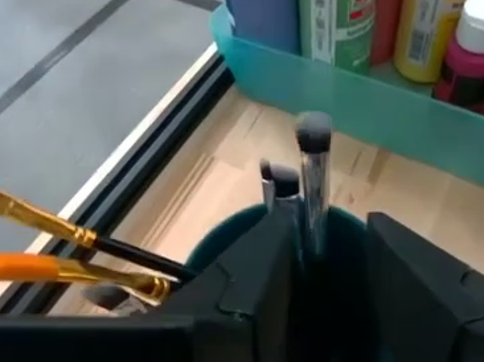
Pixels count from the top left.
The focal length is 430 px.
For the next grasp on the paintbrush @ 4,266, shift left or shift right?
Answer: left
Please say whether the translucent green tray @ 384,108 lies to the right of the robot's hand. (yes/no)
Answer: yes
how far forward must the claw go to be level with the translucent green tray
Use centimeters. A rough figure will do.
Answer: about 17 cm
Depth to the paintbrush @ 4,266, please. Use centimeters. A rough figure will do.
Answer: about 10 cm
